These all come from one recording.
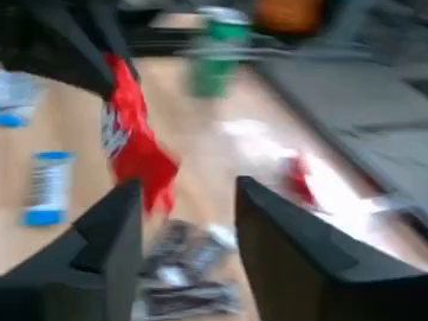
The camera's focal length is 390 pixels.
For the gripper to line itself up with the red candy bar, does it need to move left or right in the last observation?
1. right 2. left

2. left

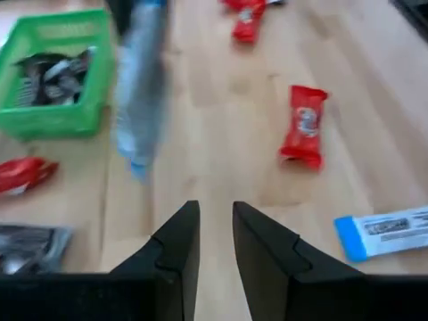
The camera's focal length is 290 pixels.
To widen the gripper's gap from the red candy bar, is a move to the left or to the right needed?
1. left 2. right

1. left

